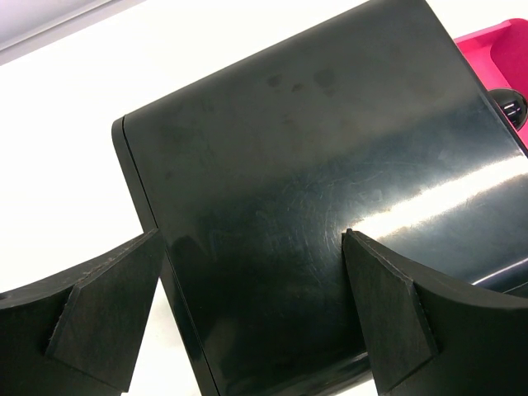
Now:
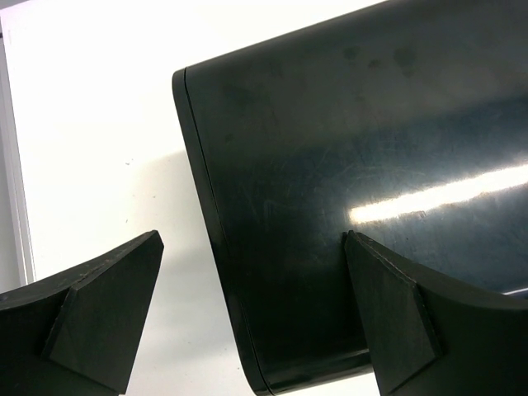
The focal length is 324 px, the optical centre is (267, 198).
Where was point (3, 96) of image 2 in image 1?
out of view
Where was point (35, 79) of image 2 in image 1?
out of view
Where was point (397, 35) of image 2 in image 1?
[315, 59]
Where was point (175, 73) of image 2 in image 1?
[114, 122]
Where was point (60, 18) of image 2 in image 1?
[18, 85]
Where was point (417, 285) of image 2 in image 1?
on the gripper
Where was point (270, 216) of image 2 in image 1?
[216, 246]
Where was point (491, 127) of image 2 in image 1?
[413, 131]
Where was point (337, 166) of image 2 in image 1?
[275, 188]
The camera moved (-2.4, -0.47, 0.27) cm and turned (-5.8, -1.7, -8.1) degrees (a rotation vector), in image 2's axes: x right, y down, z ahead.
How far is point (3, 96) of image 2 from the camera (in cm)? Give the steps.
In image 1: out of view, so can't triangulate
Estimated depth ≈ 40.8 cm
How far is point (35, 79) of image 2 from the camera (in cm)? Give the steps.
In image 1: out of view, so can't triangulate
Estimated depth ≈ 40.1 cm
